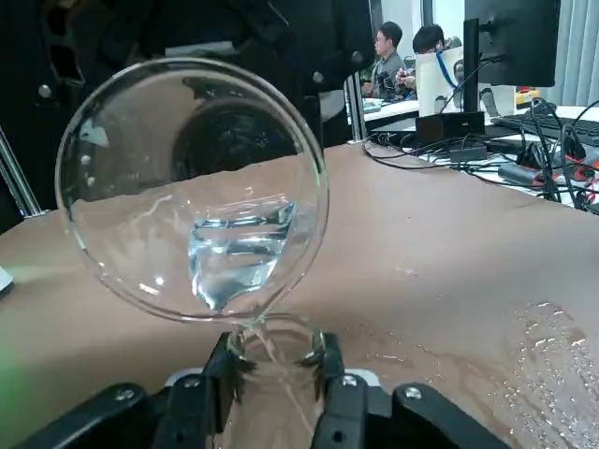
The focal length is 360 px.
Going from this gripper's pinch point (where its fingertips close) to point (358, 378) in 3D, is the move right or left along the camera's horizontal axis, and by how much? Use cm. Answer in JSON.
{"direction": "right", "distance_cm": 2.7}

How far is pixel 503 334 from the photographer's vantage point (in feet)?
1.12

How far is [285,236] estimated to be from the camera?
20.6cm

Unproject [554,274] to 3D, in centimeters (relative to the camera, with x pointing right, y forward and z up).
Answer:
(29.0, 41.1, -5.6)

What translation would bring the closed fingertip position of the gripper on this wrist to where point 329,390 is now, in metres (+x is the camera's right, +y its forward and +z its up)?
(0.017, -0.049, 0.006)

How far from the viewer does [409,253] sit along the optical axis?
51.6cm

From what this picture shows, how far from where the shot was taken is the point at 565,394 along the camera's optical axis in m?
0.27

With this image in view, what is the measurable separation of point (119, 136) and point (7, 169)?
1.22 meters

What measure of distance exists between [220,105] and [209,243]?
80mm

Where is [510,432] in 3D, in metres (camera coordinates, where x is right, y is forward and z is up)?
(0.148, 0.254, -0.146)

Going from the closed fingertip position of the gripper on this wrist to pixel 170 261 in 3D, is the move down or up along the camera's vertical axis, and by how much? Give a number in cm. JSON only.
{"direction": "up", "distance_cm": 3.4}

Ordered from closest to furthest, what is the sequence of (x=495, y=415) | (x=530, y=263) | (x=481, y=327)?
1. (x=495, y=415)
2. (x=481, y=327)
3. (x=530, y=263)

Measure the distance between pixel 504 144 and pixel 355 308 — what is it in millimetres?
693

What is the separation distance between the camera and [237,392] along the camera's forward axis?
0.447 ft

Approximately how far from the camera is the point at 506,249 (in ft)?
1.57

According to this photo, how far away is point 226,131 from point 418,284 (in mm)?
322

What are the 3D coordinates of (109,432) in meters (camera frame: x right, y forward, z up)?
(-0.050, 0.094, -0.054)

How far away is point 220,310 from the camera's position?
19.4 centimetres

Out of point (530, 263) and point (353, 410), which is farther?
point (530, 263)

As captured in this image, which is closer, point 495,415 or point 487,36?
point 495,415

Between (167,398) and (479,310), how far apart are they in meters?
0.36

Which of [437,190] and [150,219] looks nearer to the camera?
[150,219]

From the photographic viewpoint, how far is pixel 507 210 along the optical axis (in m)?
0.59

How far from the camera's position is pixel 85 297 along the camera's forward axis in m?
0.57

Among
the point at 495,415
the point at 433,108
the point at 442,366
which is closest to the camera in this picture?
the point at 495,415

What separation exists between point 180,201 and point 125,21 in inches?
4.41

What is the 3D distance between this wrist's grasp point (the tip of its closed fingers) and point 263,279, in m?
0.05
